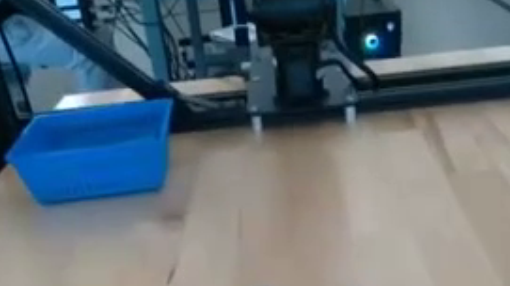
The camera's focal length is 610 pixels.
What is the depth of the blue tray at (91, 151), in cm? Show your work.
Real size ~ 14.8 cm
Edge pixels: (10, 163), (167, 142)
Size in the image = sqrt((167 - 10)**2 + (163 - 142)**2) = 158 px
Depth = focal length * real size / size in the image = 610 * 14.8 / 158 = 57.1 cm
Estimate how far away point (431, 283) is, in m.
0.428
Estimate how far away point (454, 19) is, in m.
3.709
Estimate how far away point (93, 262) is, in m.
0.504
